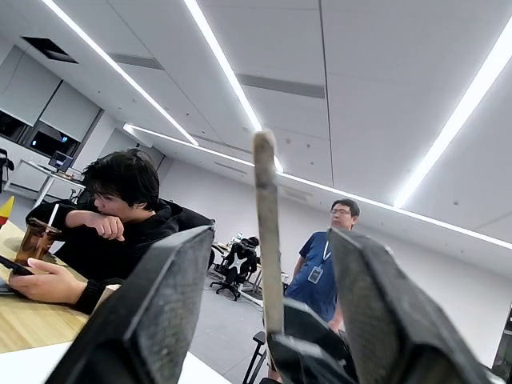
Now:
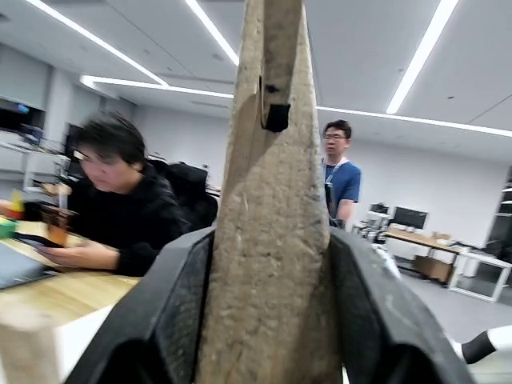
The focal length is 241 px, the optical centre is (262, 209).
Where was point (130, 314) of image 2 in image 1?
on the gripper
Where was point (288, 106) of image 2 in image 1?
moved
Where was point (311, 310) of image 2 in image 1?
moved
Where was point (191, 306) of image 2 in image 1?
on the gripper
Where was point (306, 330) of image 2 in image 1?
moved
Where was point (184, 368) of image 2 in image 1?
on the gripper
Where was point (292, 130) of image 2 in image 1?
moved
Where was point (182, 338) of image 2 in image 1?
on the gripper
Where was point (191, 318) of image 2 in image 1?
on the gripper
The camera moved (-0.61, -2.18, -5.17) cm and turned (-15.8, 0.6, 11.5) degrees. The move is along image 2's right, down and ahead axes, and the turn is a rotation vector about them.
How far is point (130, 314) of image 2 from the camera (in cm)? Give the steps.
In image 1: it moves with the camera, so can't triangulate
Depth by eye: about 5.6 cm
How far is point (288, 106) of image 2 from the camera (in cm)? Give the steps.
In image 1: it moved, so can't triangulate
Depth by eye: about 9.6 cm
